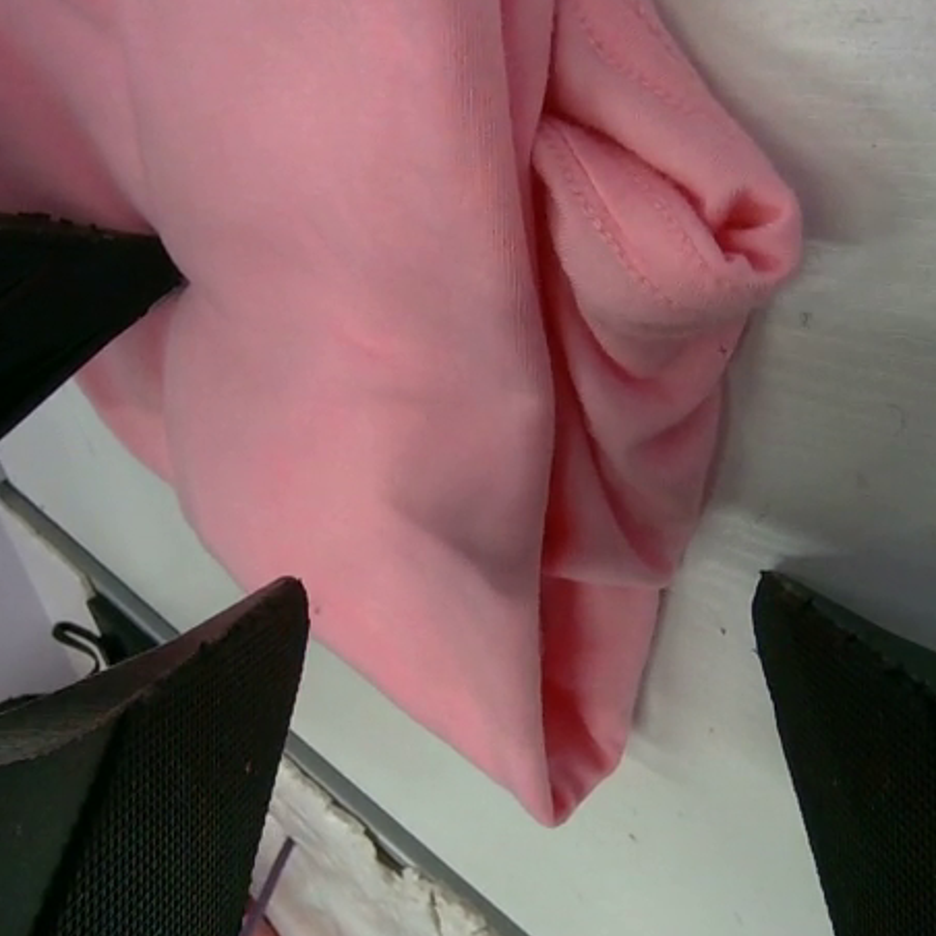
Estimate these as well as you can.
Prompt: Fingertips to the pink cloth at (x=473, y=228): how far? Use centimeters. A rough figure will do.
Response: It measures 6 centimeters.

